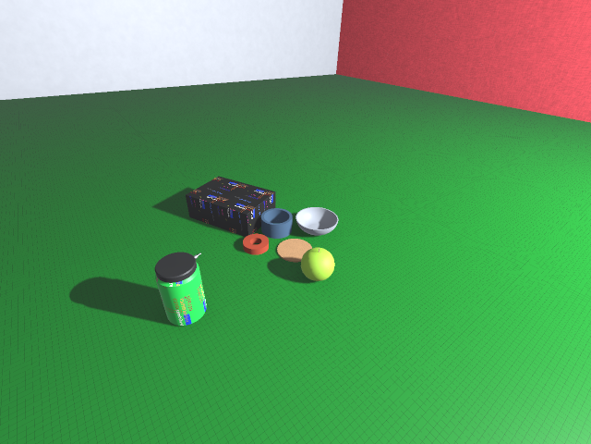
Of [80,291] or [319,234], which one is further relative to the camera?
[319,234]

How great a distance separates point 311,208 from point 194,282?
472mm

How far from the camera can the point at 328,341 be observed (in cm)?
59.0

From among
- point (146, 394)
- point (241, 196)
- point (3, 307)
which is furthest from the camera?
point (241, 196)

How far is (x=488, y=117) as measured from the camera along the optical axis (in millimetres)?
2189

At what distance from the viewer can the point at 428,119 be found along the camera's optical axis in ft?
6.782

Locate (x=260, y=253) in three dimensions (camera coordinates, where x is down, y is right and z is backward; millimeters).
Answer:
(86, -94, -807)

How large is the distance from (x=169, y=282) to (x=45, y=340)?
10.97 inches

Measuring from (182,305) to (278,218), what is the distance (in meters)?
0.427

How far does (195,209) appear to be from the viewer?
2.995ft

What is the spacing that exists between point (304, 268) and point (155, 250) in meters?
0.415

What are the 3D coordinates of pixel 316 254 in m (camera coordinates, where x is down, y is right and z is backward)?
(0.077, 0.049, -0.696)

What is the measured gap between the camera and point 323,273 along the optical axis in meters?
0.688

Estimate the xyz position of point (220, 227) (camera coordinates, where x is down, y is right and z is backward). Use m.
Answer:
(0.015, -0.227, -0.899)

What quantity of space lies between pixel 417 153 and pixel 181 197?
3.760 feet

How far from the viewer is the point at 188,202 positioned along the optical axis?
910mm

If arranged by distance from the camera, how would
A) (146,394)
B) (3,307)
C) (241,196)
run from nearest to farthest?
(146,394) → (3,307) → (241,196)

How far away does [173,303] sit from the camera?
56.8 centimetres

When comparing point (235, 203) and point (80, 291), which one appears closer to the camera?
point (80, 291)

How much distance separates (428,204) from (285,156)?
26.30 inches

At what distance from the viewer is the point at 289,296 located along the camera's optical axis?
68.5cm

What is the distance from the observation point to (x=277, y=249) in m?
0.820
